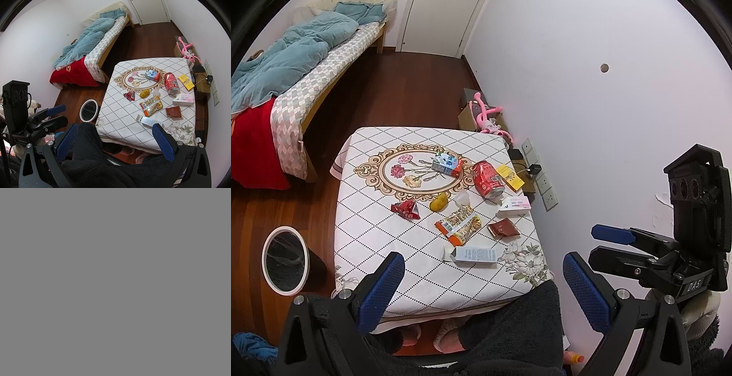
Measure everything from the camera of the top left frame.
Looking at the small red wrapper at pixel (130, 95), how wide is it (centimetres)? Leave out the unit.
6.4
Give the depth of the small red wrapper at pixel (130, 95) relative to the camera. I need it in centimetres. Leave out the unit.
50.6
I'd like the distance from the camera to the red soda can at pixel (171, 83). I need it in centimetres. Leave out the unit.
36.1
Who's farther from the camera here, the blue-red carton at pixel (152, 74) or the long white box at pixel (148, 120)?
blue-red carton
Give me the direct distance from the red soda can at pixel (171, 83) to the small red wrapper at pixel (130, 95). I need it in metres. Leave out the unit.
0.241
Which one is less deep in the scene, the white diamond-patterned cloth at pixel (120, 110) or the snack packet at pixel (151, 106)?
snack packet
